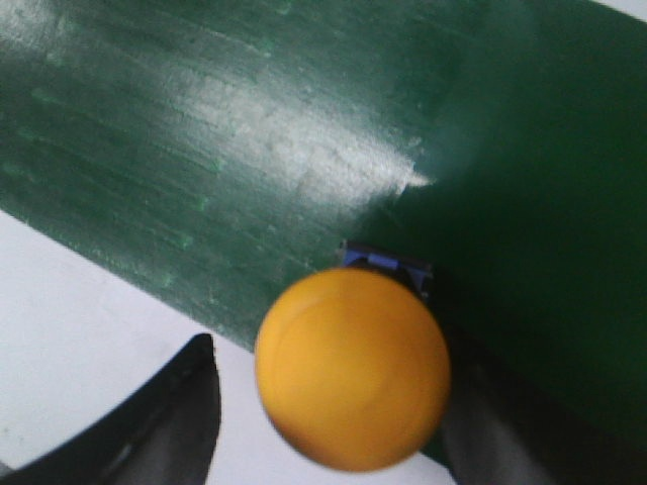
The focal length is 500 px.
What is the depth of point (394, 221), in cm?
16.6
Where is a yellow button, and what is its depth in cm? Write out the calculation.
Location: (354, 359)
Opposite edges: (256, 369), (449, 369)
Apparent span = 449 - 256 = 193 px
True span ~ 3.9 cm
Depth = focal length * true span / apparent span = 500 * 3.9 / 193 = 10.1 cm
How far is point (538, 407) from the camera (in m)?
0.078
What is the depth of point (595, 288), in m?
0.155
